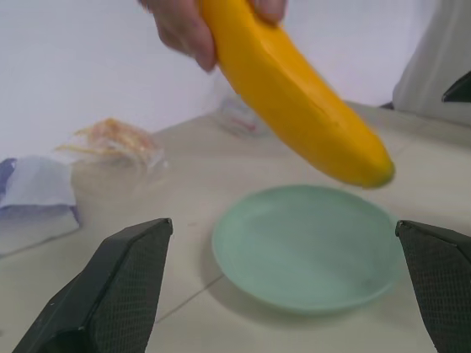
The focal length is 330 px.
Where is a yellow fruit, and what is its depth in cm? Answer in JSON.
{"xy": [260, 62], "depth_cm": 16.4}
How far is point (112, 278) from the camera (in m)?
0.07
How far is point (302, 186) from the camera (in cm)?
44.4
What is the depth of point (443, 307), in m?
0.08
